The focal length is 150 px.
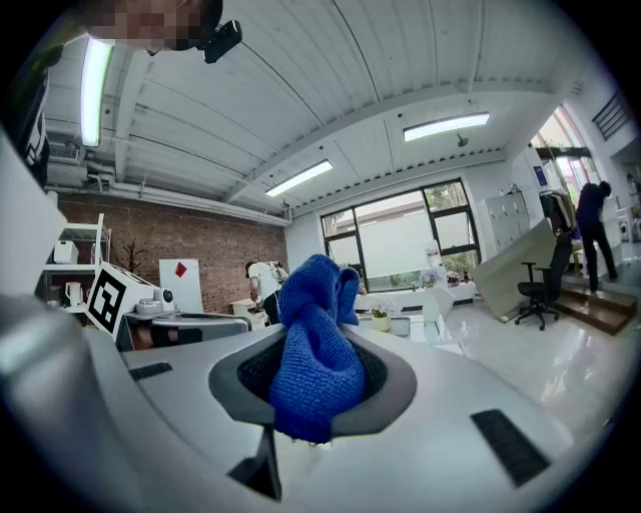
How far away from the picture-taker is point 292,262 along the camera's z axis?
4389 mm

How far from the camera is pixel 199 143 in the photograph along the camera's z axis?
4.619 ft

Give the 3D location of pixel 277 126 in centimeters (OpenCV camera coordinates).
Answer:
(-50.1, -156.0, 151.9)

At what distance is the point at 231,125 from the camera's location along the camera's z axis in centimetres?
132.8

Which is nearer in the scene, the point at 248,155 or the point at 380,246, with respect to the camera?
the point at 248,155

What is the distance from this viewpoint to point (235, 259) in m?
2.973

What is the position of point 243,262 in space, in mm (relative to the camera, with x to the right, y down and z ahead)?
(-1643, 204, 3131)

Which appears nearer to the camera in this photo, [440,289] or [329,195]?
[440,289]

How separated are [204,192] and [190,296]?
6.440 feet

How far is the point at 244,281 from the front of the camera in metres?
3.071

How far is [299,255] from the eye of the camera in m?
4.271

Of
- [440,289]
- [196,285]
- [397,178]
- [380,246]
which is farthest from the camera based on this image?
[380,246]

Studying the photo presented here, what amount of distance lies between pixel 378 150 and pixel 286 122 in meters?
1.547

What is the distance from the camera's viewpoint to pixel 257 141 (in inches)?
66.38

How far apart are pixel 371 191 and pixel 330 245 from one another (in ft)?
5.737

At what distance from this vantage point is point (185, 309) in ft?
6.371

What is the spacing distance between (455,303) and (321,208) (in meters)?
3.804

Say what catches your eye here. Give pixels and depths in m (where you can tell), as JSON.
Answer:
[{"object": "pot", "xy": [381, 322], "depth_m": 0.769}, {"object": "blue cloth", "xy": [311, 364]}]
